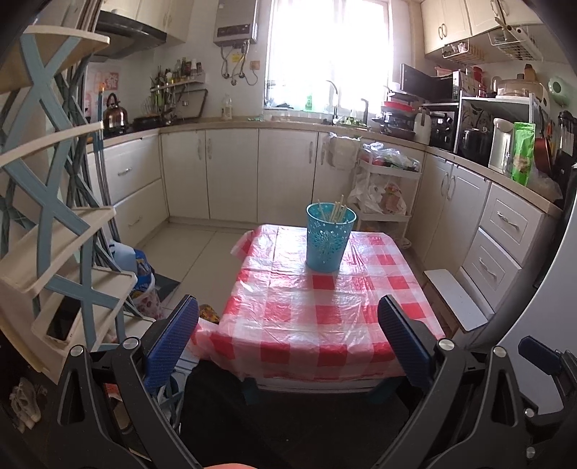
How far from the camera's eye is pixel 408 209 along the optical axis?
1.268m

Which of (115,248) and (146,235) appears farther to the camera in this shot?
(146,235)

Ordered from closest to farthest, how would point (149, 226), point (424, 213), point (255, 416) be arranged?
point (255, 416), point (424, 213), point (149, 226)

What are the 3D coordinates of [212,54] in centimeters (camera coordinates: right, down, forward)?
(-66.2, -160.3, 140.5)

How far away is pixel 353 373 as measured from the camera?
1.318ft

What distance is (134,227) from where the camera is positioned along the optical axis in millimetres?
1205

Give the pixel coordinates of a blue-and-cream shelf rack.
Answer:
(54, 224)

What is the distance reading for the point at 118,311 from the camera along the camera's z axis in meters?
0.326

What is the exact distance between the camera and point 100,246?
0.376m

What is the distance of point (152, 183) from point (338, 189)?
1313mm

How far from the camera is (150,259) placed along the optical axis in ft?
4.060

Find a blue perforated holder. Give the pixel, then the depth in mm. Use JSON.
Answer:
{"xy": [329, 239], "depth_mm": 544}

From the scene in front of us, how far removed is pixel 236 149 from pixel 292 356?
1.307m

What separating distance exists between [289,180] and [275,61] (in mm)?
1182

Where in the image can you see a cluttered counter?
(469,159)

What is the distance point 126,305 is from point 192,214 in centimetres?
124.2

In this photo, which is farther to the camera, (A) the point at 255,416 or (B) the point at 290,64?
(B) the point at 290,64

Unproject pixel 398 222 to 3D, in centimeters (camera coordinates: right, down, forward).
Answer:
(71.8, -8.1, 130.1)

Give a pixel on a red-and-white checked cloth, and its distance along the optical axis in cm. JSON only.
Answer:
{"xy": [317, 318], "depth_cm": 45.5}

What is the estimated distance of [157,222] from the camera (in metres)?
1.483

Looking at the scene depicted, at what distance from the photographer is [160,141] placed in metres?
1.334
